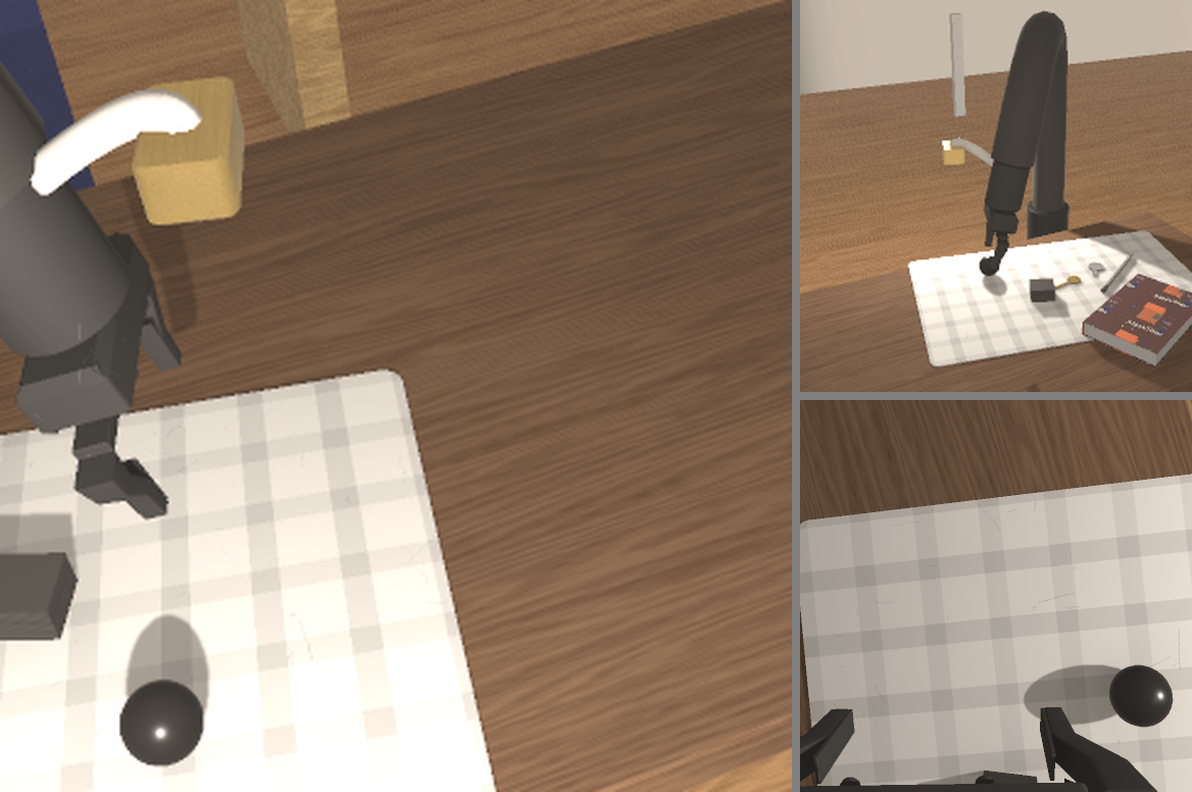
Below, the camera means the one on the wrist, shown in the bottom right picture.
- Horizontal alignment with the ball requires moving which way, left or right?
- Easy: right.
- Along the approach vector, what's the offset from the TCP to the ball?
- 4.8 cm.
